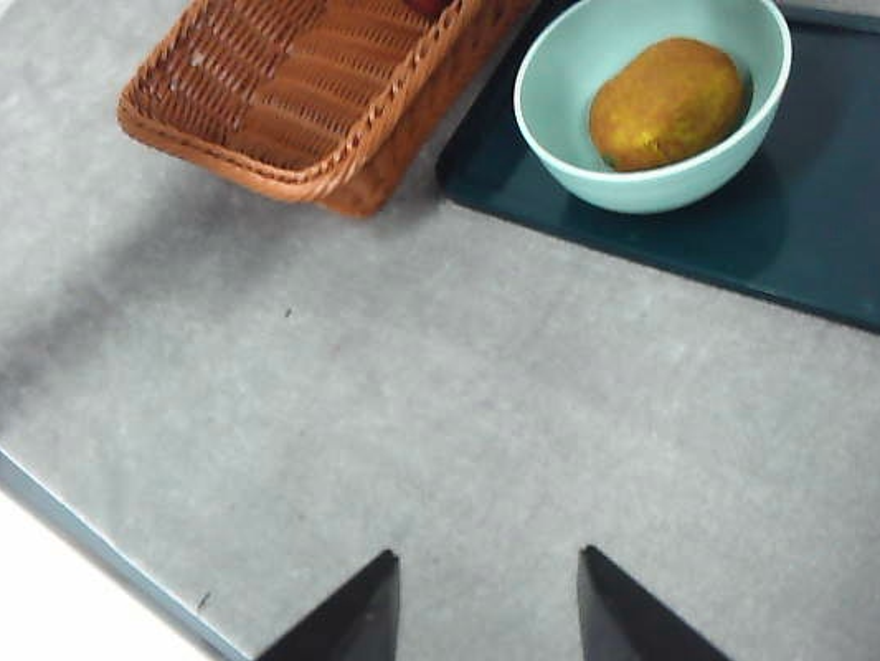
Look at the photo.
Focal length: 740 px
To line up with the gripper, the tray seen at [859, 222] should be shifted sideways, as seen in the image, to the left.
Vertical direction in the photo, the basket seen at [309, 99] to the tray seen at [859, 222]: down.
Compared with the tray seen at [859, 222], the dull brown fruit sits to the left in the photo.
To avoid the basket seen at [309, 99], the gripper should sidestep right.
The dull brown fruit is the target; the vertical direction the tray seen at [859, 222] needs to travel in the image is up.
